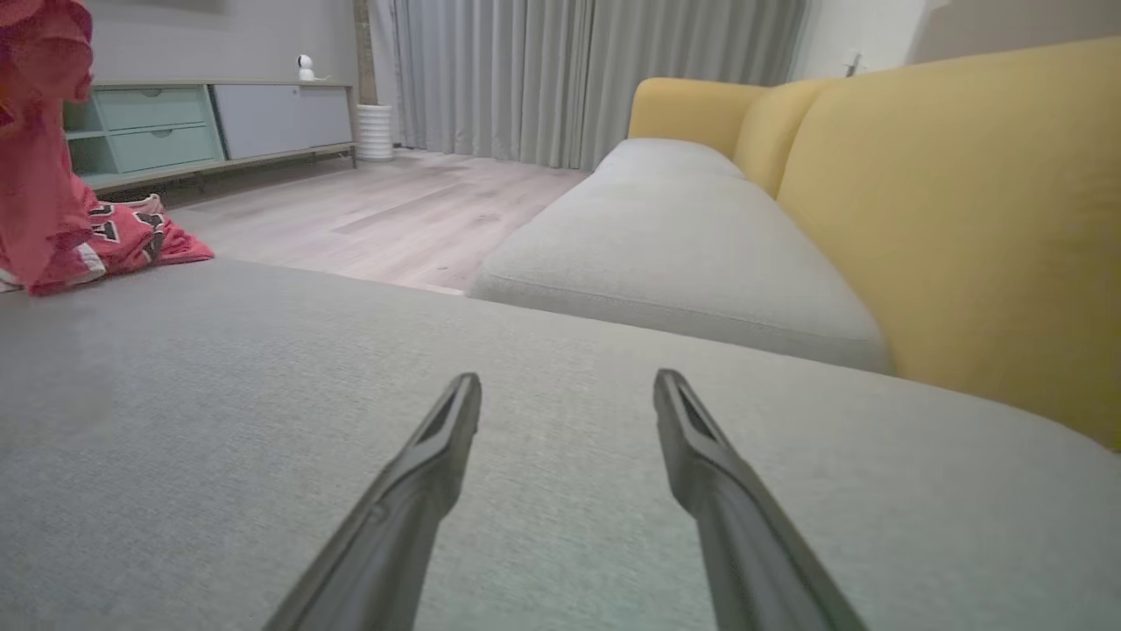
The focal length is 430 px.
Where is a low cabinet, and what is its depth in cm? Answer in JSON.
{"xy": [193, 124], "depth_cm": 180.4}
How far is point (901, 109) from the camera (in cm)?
69.3
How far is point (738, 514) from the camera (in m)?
0.068
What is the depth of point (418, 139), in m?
3.796
